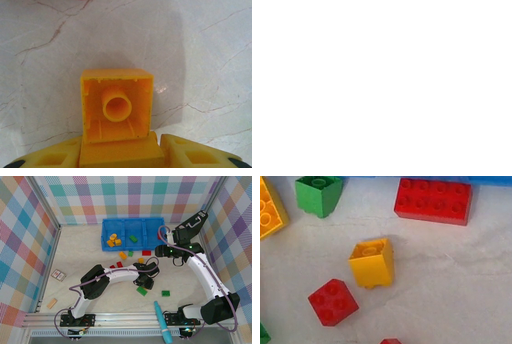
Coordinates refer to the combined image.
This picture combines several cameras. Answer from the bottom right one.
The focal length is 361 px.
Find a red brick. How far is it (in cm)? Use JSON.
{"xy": [433, 201], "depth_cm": 31.0}
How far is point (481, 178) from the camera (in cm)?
29.1
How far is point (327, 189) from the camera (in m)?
0.332
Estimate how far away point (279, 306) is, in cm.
35.4
